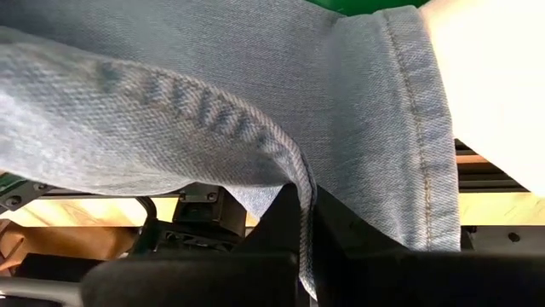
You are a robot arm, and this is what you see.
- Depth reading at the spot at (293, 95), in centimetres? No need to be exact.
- around 16 cm
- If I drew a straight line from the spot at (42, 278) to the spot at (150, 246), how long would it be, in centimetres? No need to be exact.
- around 43 cm
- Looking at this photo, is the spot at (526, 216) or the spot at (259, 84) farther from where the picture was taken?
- the spot at (526, 216)
